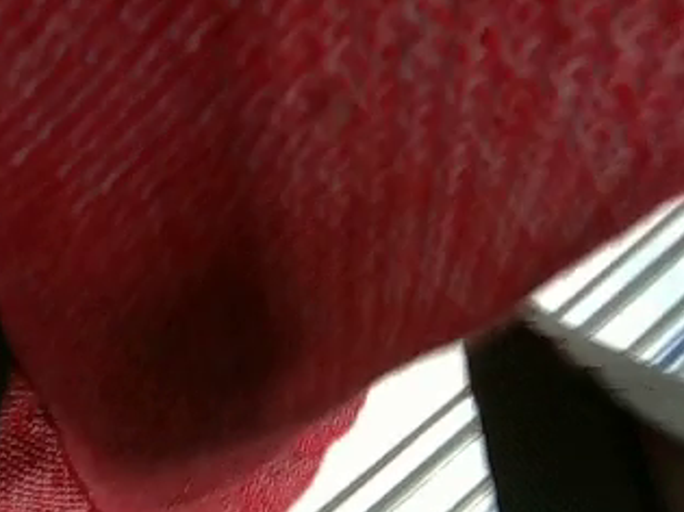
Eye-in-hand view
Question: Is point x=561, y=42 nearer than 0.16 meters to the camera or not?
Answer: yes

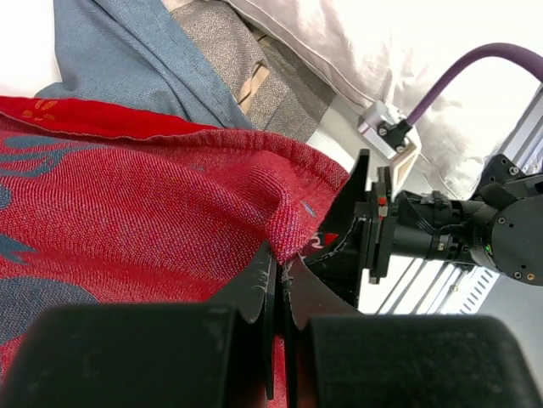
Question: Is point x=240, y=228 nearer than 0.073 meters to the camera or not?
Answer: no

